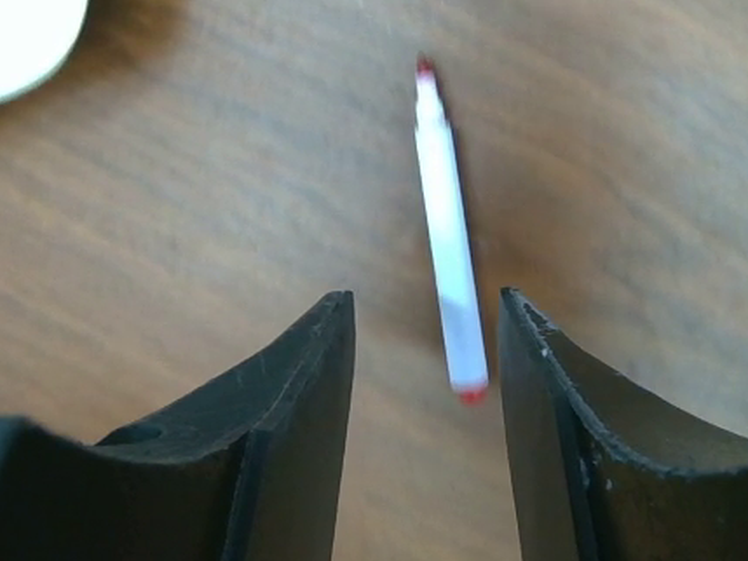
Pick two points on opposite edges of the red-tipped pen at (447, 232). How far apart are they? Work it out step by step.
Actual span ≈ 9.1 cm
Edge pixels: (423, 58), (472, 401)
Apparent span = √((472 - 423)² + (401 - 58)²) = 346 px
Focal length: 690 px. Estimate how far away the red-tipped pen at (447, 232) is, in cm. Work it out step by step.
Depth = focal length × actual span / apparent span = 690 × 9.1 / 346 = 18.1 cm
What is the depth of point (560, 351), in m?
0.109
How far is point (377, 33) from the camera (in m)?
0.172
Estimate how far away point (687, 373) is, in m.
0.175
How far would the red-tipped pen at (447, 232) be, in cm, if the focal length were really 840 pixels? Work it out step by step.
Depth = focal length × actual span / apparent span = 840 × 9.1 / 346 = 22.1 cm
